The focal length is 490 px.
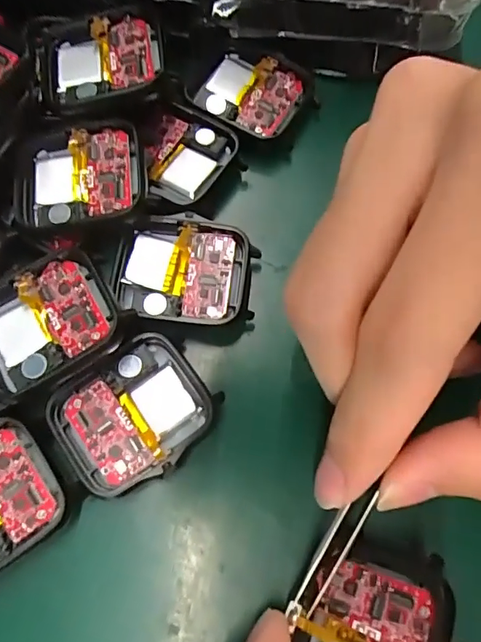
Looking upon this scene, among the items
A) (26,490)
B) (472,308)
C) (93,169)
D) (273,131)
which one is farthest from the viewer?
(273,131)

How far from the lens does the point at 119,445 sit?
142mm

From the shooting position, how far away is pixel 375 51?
183mm

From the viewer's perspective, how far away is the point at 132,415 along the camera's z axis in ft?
0.48

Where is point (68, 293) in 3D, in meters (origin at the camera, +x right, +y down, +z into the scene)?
(-0.052, -0.008, 0.147)

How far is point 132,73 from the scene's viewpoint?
0.16 metres

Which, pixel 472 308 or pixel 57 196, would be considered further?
pixel 57 196

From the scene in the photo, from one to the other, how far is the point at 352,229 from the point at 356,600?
0.303 ft

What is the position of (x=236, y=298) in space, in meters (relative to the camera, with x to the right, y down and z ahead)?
(-0.001, -0.007, 0.158)

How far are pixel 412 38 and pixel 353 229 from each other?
0.376ft

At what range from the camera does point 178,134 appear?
179 mm

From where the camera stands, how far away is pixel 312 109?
0.612 ft

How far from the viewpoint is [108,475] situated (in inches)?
5.50

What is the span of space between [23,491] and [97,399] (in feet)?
0.10

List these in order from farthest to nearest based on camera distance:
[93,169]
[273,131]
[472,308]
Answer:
[273,131] → [93,169] → [472,308]

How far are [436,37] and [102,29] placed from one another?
0.392 feet

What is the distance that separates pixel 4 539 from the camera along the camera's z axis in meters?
0.13

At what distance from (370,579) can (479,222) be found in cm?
9.1

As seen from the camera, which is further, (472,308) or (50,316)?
(50,316)

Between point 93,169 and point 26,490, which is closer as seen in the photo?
point 26,490

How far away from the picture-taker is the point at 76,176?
16.2 centimetres

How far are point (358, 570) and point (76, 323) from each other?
103 millimetres

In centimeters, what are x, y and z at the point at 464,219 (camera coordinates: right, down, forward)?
(4.3, -2.0, 9.4)
